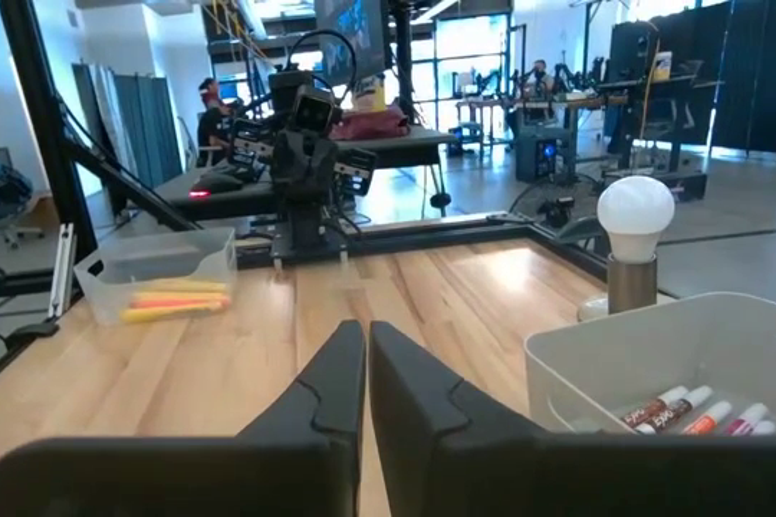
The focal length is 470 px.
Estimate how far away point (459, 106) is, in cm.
461.6
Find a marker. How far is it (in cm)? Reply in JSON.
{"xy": [647, 411], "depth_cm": 33.5}
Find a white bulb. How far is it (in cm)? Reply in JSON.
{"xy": [637, 200], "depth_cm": 40.2}
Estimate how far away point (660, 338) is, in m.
0.348
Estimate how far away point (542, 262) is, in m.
0.656
